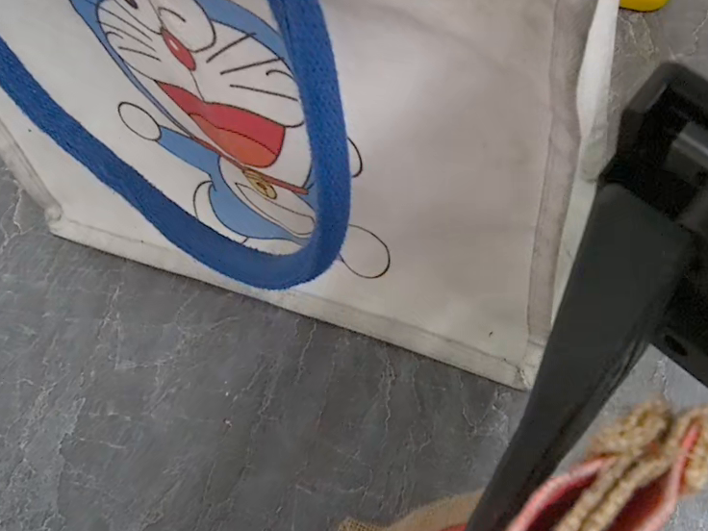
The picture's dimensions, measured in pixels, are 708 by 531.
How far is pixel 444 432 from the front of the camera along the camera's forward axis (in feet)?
1.042

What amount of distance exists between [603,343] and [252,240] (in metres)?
0.221

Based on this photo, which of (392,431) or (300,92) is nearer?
(300,92)

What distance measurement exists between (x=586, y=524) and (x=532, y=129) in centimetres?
13.1

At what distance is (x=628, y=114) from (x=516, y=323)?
0.559 feet

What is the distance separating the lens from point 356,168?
258mm

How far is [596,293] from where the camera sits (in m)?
0.114

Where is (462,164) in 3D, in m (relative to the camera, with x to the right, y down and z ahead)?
(0.041, -0.033, 0.233)

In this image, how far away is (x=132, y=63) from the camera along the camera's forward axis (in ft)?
0.877

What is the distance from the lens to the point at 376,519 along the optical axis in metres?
0.301

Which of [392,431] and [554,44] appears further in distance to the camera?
[392,431]

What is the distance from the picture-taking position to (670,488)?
0.105 meters

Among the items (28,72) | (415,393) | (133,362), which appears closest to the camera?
(28,72)

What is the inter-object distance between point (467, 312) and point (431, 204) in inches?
2.49

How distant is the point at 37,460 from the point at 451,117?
0.885ft

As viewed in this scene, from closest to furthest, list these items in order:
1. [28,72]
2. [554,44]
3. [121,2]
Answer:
[554,44]
[121,2]
[28,72]

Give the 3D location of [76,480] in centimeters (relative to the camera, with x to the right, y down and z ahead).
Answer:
(-13.7, 10.3, 33.5)

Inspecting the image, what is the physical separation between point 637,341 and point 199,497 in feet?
0.852

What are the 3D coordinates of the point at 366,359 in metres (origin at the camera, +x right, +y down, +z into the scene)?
(0.009, 0.048, 0.344)

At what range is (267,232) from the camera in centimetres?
30.5

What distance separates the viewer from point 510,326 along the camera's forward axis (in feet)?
0.943

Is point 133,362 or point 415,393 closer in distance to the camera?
point 415,393

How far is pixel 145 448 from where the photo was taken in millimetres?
338
